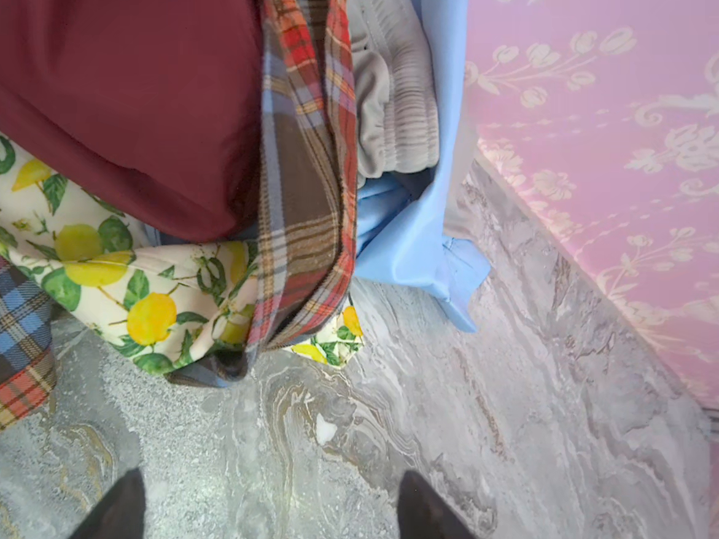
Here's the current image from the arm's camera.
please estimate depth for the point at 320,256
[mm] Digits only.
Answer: 187
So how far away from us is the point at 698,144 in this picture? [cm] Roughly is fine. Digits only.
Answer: 45
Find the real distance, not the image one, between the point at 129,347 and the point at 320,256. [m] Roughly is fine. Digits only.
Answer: 0.09
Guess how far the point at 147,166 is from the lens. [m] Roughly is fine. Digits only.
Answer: 0.15
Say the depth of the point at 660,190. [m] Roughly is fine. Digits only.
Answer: 0.50
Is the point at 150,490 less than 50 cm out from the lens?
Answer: yes
